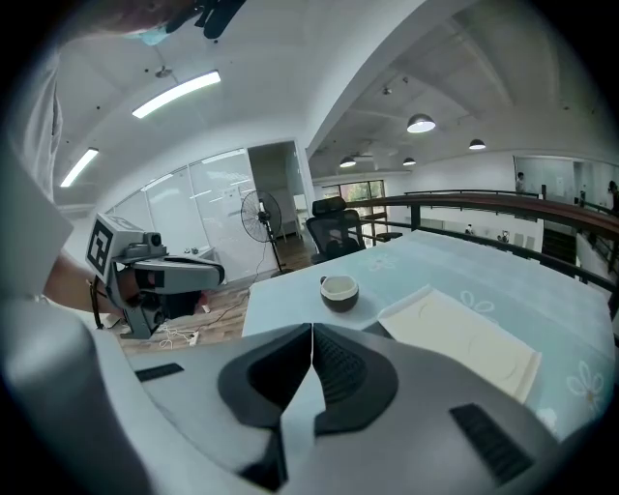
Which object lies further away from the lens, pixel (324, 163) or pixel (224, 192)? pixel (324, 163)
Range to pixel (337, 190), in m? 5.65 m
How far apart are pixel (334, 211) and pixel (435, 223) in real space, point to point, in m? 5.83 m
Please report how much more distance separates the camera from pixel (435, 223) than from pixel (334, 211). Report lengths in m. 3.34 m
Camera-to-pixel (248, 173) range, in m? 2.29 m
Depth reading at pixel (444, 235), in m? 0.66 m
